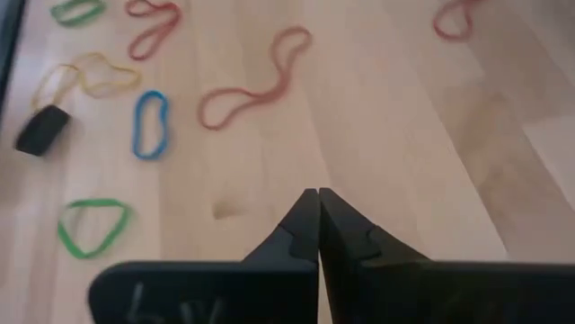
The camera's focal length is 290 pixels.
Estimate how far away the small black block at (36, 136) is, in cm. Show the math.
Real size ≈ 5.1 cm
Endpoints: (25, 152), (58, 108)
Apparent size = √((58 − 25)² + (152 − 108)²) = 55 px
Distance from the camera = focal length × real size / apparent size = 290 × 5.1 / 55 = 26.9 cm
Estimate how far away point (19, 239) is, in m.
0.26
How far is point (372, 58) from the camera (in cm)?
25.5
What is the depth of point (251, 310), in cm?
3.5
